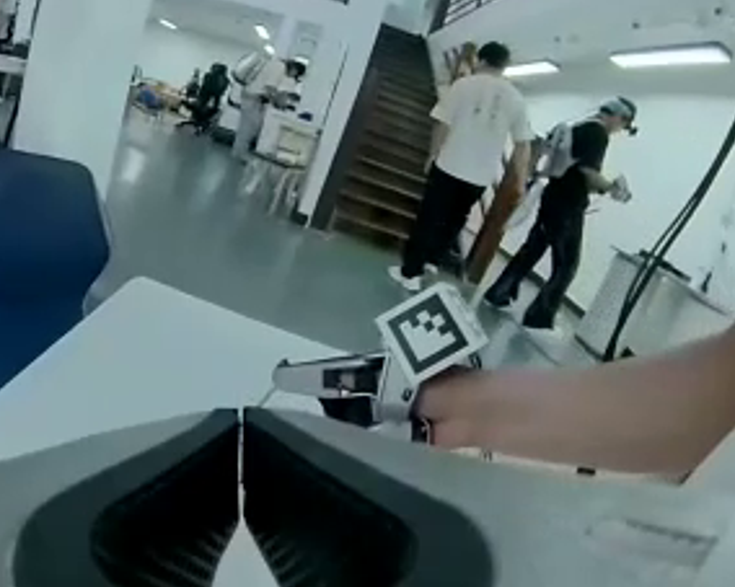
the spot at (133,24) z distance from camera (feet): 2.6
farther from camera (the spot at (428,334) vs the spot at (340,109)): spot at (340,109)
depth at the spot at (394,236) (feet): 11.2
